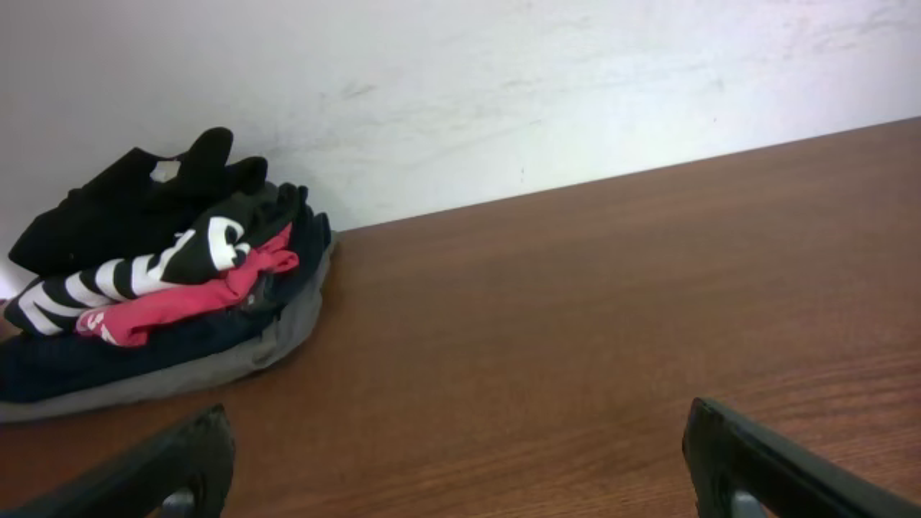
<question>Which would be closer to the fingertips, the fabric at pixel <52, 366> or the grey garment at pixel <222, 367>?</question>
<answer>The grey garment</answer>
